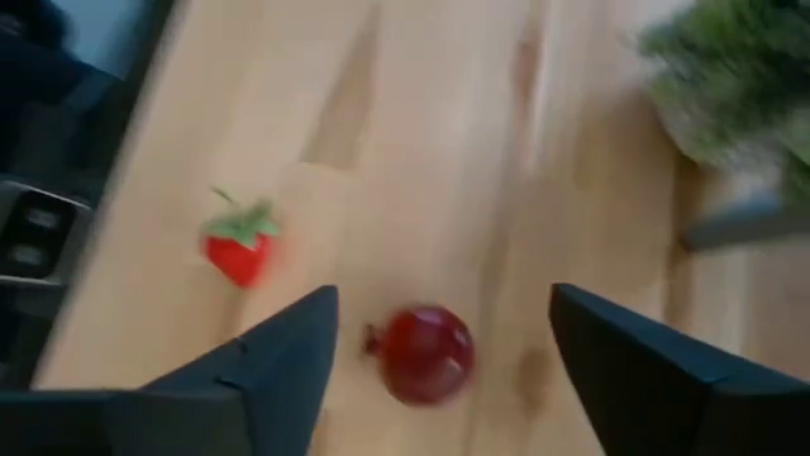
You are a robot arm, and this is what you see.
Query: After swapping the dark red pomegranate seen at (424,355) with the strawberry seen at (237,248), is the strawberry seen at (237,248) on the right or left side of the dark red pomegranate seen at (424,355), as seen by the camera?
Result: right
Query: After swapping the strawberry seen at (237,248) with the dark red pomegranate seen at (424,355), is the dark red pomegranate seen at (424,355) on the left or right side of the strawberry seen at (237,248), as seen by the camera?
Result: left
